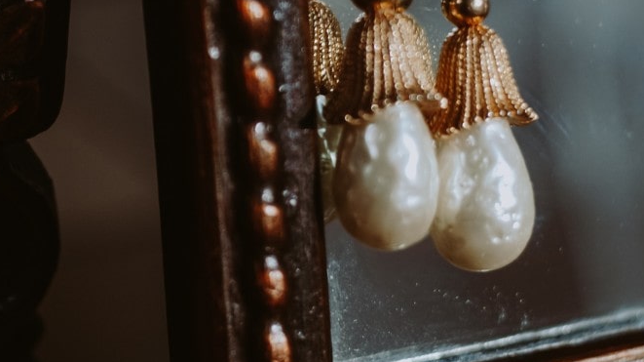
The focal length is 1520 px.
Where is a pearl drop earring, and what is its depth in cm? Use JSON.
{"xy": [472, 84], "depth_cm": 15.8}
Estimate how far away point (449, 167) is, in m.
0.16
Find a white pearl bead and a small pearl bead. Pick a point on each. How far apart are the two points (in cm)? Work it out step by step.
White pearl bead: at (482, 197), depth ≈ 15.6 cm
Small pearl bead: at (387, 179), depth ≈ 15.0 cm
Offset in the image plane ≈ 1.1 cm
Depth offset = 15.6 - 15.0 = 0.6 cm
Distance = sqrt(offset in the image plane^2 + depth offset^2) = sqrt(1.1^2 + 0.6^2) = 1.3 cm
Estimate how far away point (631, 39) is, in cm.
18.5
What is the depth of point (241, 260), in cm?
15.0
